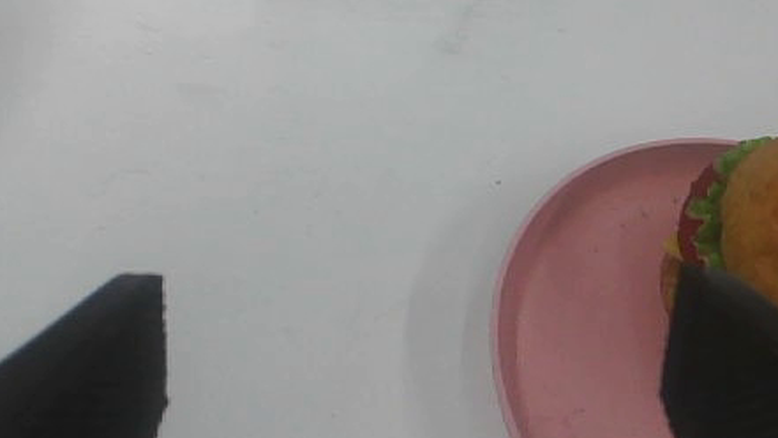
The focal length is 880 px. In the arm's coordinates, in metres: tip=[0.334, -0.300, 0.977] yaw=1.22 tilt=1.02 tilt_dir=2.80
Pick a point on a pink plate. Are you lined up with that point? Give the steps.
Pink plate: at (593, 325)
Going straight down, the gripper lands: below the image
Error right in the image ≈ 0.081 m
Error up in the image ≈ 0.110 m
Image right, in the arm's axes = (cos(yaw), sin(yaw)) = (cos(1.22), sin(1.22)) = (0.344, 0.939)
Image up, in the arm's axes = (-sin(yaw), cos(yaw)) = (-0.939, 0.344)
Move = error right · image right + error up · image up = 0.081 · (0.344, 0.939) + 0.110 · (-0.939, 0.344) = (-0.075, 0.114) m
New position = tip + move = (0.334, -0.300) + (-0.075, 0.114) = (0.259, -0.186) m
Distance to move = √((-0.075)² + 0.114²) = 0.136 m
Lined up (within 0.02 m)? 0.136 ≥ 0.02, so no
